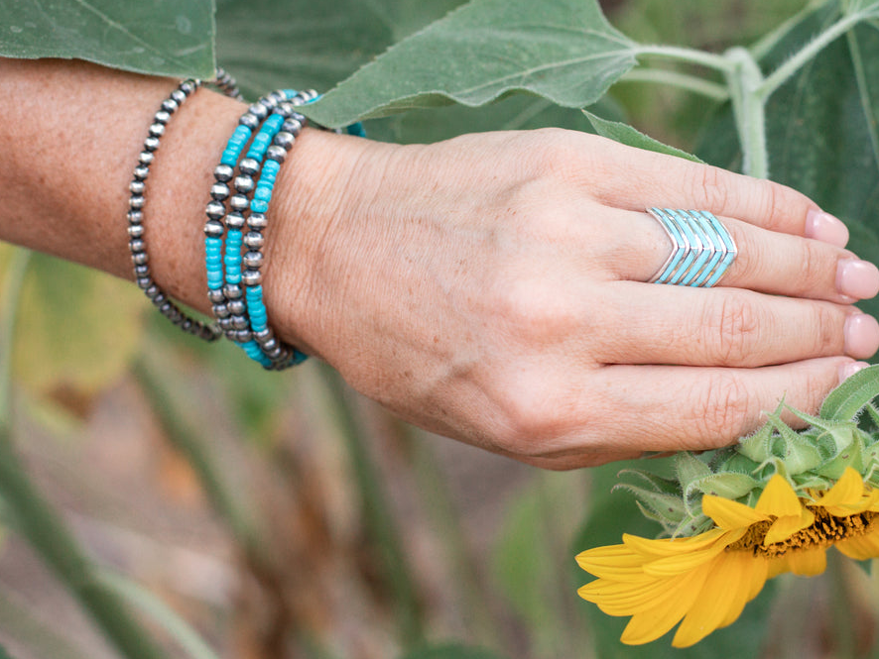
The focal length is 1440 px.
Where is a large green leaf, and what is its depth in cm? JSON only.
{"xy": [493, 53], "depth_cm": 39.6}
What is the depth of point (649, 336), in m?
0.362
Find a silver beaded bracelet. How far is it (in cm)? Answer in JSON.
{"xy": [141, 200], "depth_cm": 40.3}
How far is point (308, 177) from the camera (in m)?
0.398
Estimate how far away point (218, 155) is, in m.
0.404
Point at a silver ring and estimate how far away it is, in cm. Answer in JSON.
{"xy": [693, 248], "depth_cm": 36.3}
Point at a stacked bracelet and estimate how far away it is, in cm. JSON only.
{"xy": [232, 222], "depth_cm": 39.0}
